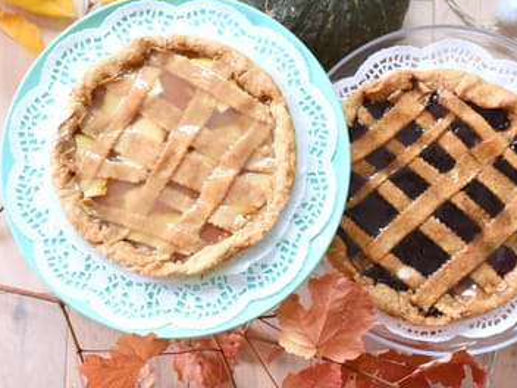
What depth does the camera see the golden pie crust at pixel <447, 196> at?
[1] 1.048 meters
[2] 2.065 meters
1
what is distance of the spot at pixel <141, 41> to the camera
[1] 1.975 meters
[2] 0.945 meters
[3] 0.452 meters
[4] 4.129 meters
2
How far from the camera would you say the mint green plate is?
[1] 1.769 meters
[2] 0.936 meters
2
please estimate depth for the spot at pixel <234, 102>
[1] 0.952 meters
[2] 2.674 meters
[3] 1.895 meters
[4] 1.343 meters
1
Taking depth into account, what's the distance between the mint green plate at pixel <238, 274> and the golden pie crust at pixel <447, 196>?
[1] 0.204 meters
[2] 0.118 meters
[3] 0.068 meters
1
Please compute the straight-line distance between the spot at pixel <141, 41> and the spot at pixel <404, 174>.
[1] 0.111 meters
[2] 0.244 meters
[3] 0.051 meters
2
